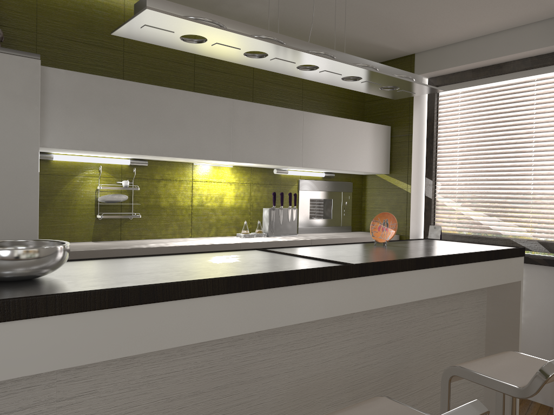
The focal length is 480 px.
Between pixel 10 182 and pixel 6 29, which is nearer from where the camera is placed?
pixel 10 182

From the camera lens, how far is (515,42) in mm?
3490

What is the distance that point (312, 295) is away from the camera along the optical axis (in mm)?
1776

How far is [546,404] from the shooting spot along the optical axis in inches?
130

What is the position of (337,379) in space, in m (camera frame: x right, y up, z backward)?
(0.27, -0.78, -2.17)

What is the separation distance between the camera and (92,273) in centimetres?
157

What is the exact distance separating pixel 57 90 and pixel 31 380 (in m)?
1.72

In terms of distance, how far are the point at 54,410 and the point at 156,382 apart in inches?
12.6

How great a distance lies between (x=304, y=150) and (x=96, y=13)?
1.70m

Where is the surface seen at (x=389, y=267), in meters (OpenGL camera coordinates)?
(0.48, -0.26, -2.04)

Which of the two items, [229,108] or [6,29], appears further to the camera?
[229,108]

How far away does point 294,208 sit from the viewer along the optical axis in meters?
3.89

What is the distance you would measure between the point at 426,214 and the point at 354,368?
7.67 ft

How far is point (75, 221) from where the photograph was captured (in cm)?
298

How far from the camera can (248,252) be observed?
2291 millimetres

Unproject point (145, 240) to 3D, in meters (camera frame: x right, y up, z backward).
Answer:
(-0.89, -0.22, -3.24)

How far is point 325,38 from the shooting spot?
150 inches

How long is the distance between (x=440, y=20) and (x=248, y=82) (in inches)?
57.8

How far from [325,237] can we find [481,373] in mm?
2062

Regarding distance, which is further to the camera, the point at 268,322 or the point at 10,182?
the point at 10,182

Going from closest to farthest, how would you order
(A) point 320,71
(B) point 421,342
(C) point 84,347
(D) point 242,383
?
(C) point 84,347, (D) point 242,383, (A) point 320,71, (B) point 421,342

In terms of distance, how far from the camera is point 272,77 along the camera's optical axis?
3906 millimetres

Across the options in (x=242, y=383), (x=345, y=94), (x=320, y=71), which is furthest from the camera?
(x=345, y=94)
